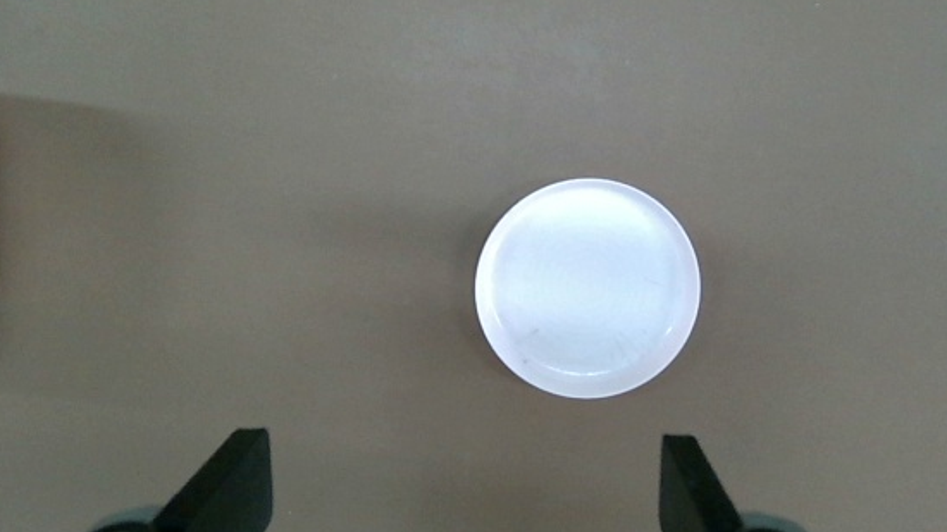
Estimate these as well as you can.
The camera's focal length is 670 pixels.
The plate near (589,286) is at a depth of 56.4 cm.
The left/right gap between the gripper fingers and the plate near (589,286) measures 7.7 cm to the right.
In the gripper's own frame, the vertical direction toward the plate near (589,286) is down.
